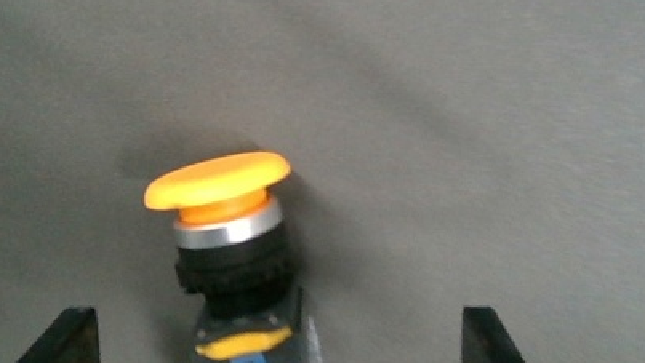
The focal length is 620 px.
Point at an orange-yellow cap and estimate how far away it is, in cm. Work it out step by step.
Location: (220, 189)
Opposite edges: (149, 207), (290, 172)
Size in pixels = √((290 − 149)² + (207 − 172)²) = 145 px
Actual size ≈ 3.8 cm
Depth = focal length × actual size ÷ size in pixels = 620 × 3.8 ÷ 145 = 16.2 cm
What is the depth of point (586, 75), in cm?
18.5
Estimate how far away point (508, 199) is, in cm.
18.9
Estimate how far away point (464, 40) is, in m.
0.185
